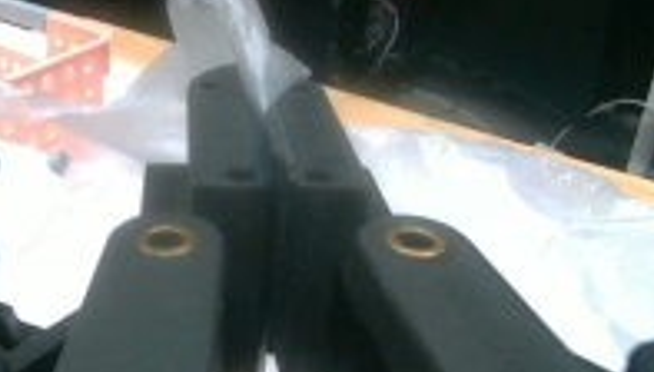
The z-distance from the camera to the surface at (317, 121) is 9 cm.
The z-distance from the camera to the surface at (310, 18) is 197 cm.
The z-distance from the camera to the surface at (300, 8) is 192 cm.
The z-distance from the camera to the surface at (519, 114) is 192 cm.
